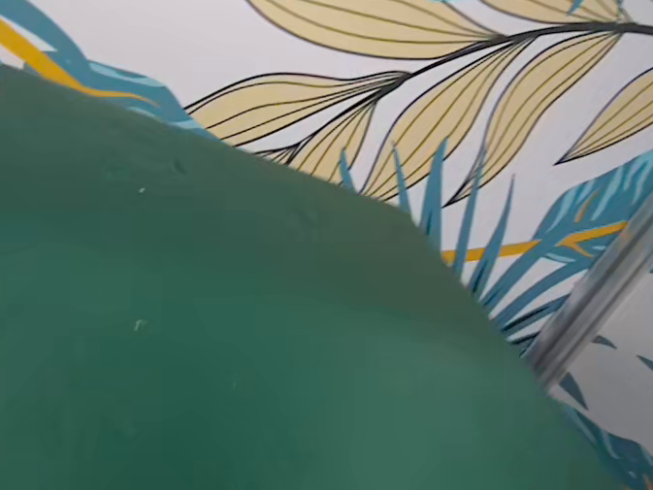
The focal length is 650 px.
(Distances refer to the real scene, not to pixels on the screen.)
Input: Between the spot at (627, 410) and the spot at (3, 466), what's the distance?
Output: ~76 cm
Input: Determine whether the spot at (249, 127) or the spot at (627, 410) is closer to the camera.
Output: the spot at (249, 127)
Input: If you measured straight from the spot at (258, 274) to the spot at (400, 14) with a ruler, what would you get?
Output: ~36 cm
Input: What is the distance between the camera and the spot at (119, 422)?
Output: ~17 cm
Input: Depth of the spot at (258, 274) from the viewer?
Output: ~26 cm
